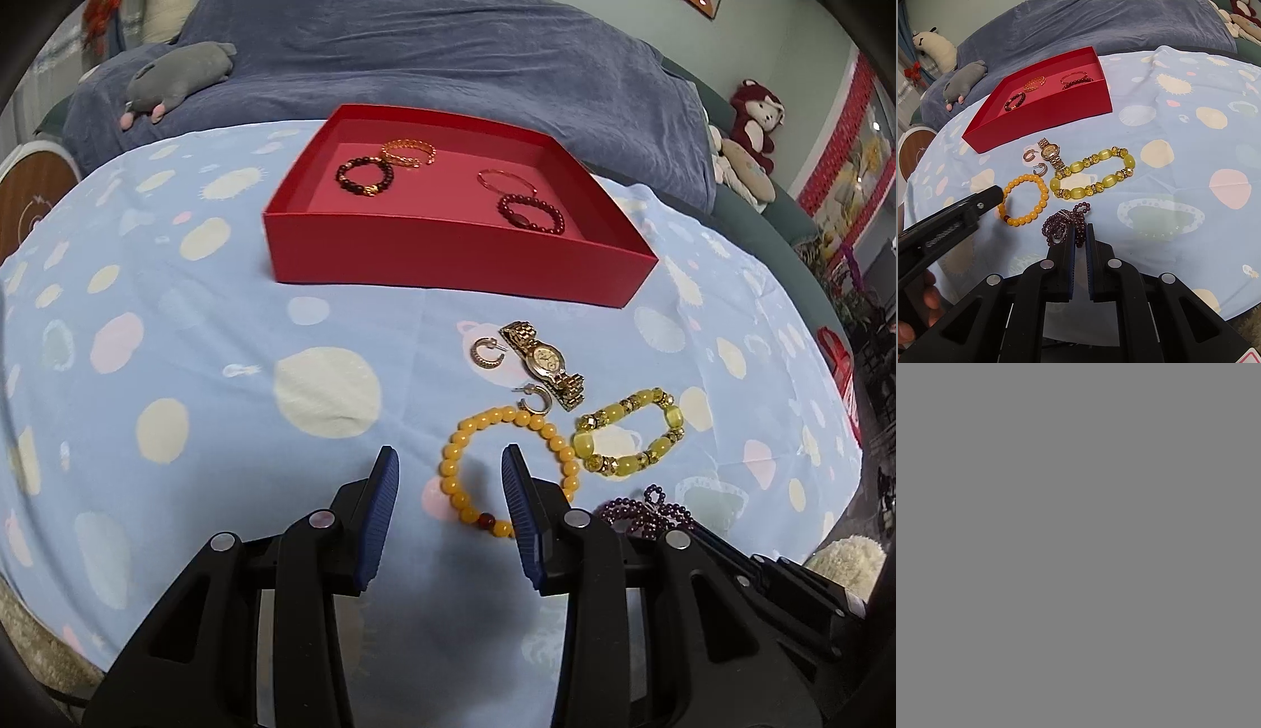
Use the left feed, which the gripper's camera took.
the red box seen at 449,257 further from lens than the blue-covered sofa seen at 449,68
nope

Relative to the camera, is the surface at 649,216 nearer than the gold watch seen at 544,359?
nope

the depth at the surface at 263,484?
About 12.1 centimetres.

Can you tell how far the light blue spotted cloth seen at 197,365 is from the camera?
I'd estimate 14.3 centimetres.

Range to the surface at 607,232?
Approximately 24.4 centimetres.

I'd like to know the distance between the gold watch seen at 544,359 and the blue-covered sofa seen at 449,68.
I get 116.2 centimetres.

